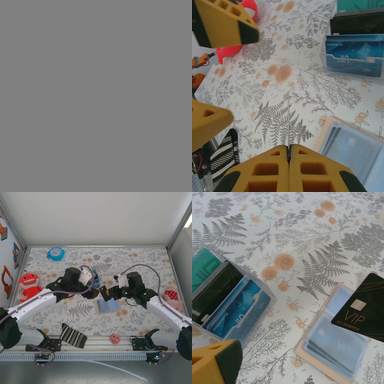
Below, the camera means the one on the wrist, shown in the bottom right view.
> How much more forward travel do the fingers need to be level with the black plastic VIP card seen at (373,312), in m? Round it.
0.04 m.
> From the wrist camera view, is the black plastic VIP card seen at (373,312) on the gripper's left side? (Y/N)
N.
